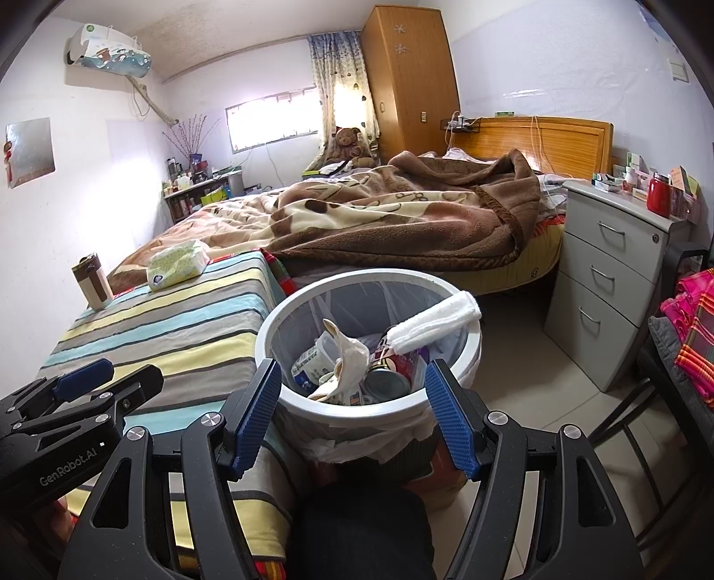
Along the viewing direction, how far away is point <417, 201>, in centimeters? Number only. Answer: 83.4
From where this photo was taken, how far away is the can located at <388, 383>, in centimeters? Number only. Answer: 27.2
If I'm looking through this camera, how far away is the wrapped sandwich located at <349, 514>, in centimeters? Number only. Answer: Not in frame.
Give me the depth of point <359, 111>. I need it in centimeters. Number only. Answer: 226.3
